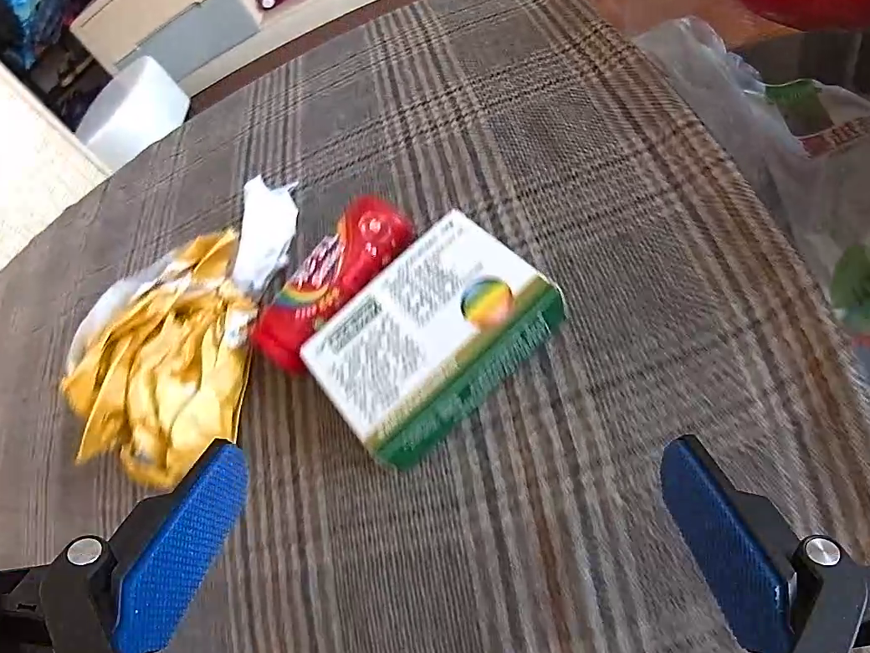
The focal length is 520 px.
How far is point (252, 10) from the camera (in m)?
1.228
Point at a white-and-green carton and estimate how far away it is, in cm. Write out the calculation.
Location: (438, 338)
Edges: (344, 418), (519, 256)
Span in pixels = √((519 − 344)² + (418 − 256)²) = 238 px
True span ≈ 9.5 cm
Depth = focal length × true span ÷ span in pixels = 520 × 9.5 ÷ 238 = 20.8 cm
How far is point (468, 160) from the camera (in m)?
0.276
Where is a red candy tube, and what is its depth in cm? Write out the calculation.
Location: (334, 284)
Edges: (265, 357), (393, 206)
Span in pixels = √((393 − 265)² + (357 − 206)²) = 198 px
True span ≈ 9.4 cm
Depth = focal length × true span ÷ span in pixels = 520 × 9.4 ÷ 198 = 24.7 cm
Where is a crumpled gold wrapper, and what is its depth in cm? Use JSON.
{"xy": [162, 363], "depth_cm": 21.0}
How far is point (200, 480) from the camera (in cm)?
9.0
